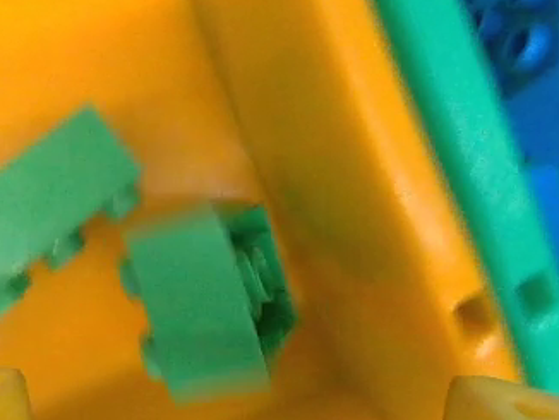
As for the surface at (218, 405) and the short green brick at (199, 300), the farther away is the surface at (218, 405).
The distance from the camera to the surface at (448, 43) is 10.6 centimeters.
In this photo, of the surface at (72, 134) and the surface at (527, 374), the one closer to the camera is the surface at (527, 374).
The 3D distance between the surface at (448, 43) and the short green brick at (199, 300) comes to 6.8 centimeters.
